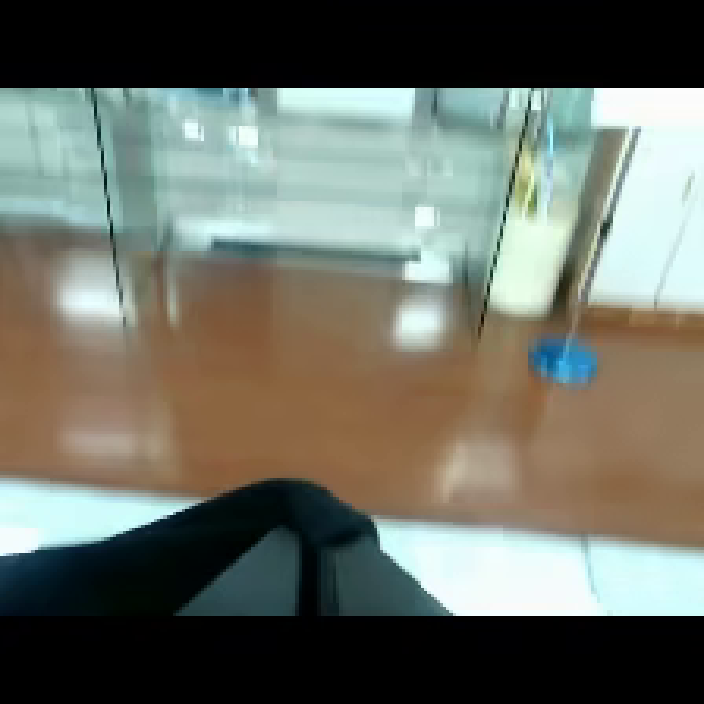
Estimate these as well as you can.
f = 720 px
Depth-wise, of the point at (293, 369) and the point at (58, 520), the nearer is the point at (58, 520).
For the point at (322, 334) versus the point at (614, 469), the deeper object is the point at (322, 334).
Along the camera's viewing axis, the point at (667, 460) is 42 inches out.
The Euclidean distance from the point at (322, 334) to the point at (58, 520) measures 22 inches.
From where the picture was taken, the point at (249, 403) is about 44 inches away.
